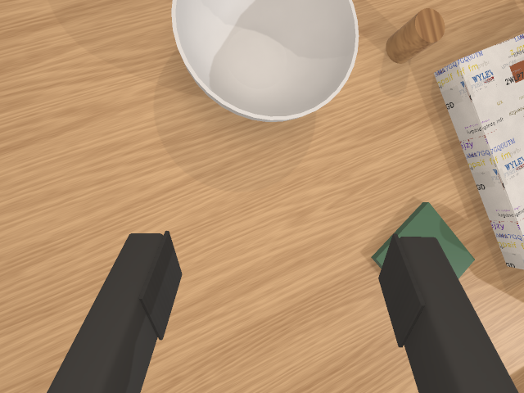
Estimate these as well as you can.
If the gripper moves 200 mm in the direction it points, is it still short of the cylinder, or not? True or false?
true

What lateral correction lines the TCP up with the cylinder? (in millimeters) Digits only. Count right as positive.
131

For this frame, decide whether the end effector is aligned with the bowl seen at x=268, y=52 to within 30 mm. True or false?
true

